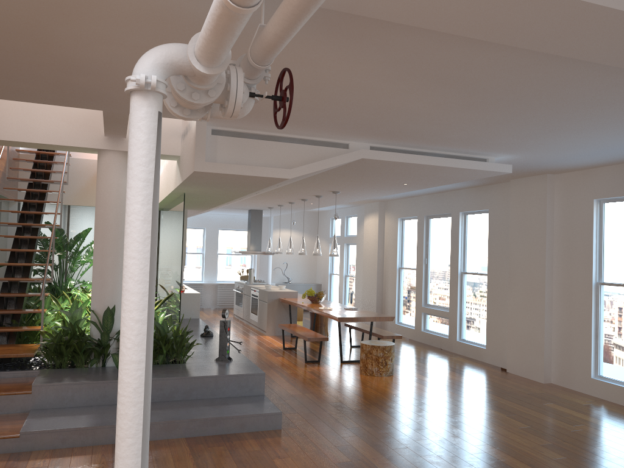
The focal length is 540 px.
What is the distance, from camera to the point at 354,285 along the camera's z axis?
42.4 ft

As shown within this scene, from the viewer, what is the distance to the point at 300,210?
1224cm

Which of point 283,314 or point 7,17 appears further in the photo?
point 283,314

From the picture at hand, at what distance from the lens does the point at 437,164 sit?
557 cm

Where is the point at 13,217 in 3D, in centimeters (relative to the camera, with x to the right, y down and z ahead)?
(-497, -28, 901)

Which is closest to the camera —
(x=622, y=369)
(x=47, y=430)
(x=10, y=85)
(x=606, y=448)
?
(x=10, y=85)

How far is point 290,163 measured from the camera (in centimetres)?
516

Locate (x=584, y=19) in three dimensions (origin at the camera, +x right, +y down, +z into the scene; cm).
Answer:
(117, -92, 231)

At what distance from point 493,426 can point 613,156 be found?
3079 mm

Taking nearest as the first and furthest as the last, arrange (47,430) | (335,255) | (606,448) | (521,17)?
1. (521,17)
2. (47,430)
3. (606,448)
4. (335,255)

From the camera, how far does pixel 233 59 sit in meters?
3.16

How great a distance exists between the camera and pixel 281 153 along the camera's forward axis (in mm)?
5126

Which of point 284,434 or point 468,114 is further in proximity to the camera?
point 284,434

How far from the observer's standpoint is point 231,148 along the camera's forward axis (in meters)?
4.96

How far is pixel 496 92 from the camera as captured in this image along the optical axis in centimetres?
365

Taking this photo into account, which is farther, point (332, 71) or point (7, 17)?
point (332, 71)

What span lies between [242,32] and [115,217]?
3352 millimetres

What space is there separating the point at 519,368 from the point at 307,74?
5.65m

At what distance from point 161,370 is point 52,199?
523cm

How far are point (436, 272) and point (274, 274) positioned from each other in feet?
19.6

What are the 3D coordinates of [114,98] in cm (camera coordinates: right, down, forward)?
(-149, -102, 408)

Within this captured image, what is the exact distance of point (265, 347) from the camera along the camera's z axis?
894 centimetres

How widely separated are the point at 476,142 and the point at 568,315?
9.63ft
